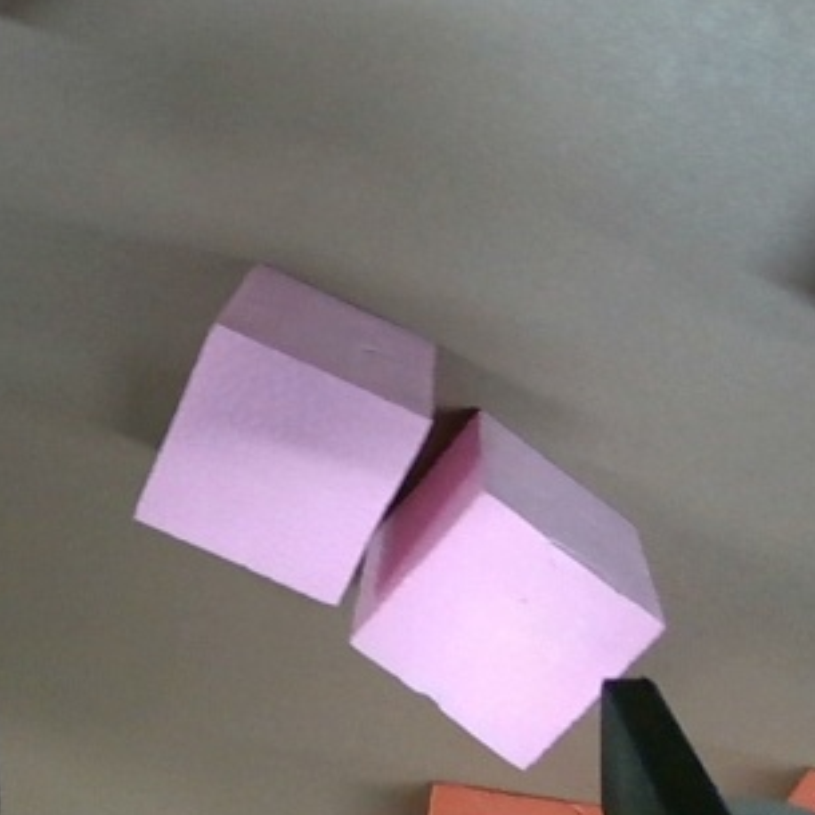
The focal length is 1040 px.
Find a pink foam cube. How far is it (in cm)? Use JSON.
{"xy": [303, 415], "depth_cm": 25.9}
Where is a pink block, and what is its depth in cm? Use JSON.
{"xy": [506, 583], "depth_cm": 26.9}
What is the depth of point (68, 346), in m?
0.329
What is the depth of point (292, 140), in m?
0.304
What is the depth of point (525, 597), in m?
0.269
